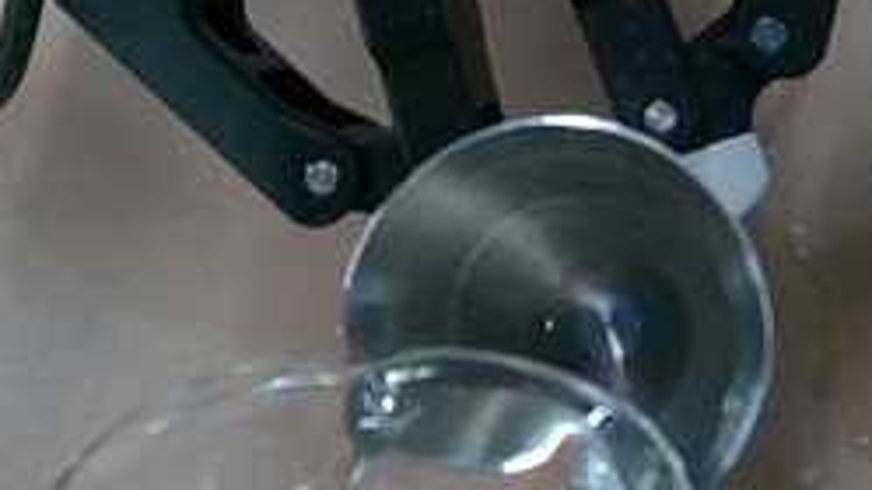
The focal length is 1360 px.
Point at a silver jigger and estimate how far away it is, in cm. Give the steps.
Location: (555, 239)
Edge pixels: (383, 204), (772, 353)
Span in pixels = √((772 − 383)² + (353 − 204)²) = 417 px
True span ≈ 4.9 cm
Distance from the camera = focal length × true span / span in pixels = 1360 × 4.9 / 417 = 16.0 cm
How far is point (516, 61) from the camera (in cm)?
34.1
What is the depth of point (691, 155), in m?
0.19
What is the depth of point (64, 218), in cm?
40.5
